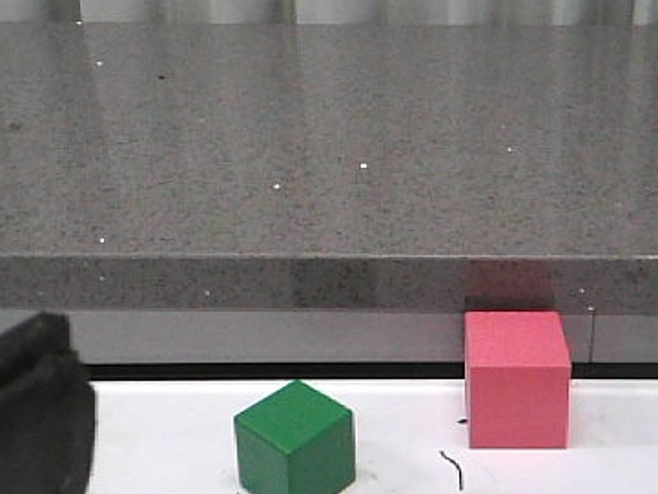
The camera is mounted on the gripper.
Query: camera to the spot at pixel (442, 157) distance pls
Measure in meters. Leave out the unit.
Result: 0.711
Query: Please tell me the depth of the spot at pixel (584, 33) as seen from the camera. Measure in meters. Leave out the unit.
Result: 1.047
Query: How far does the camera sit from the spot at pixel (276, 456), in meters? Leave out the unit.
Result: 0.485
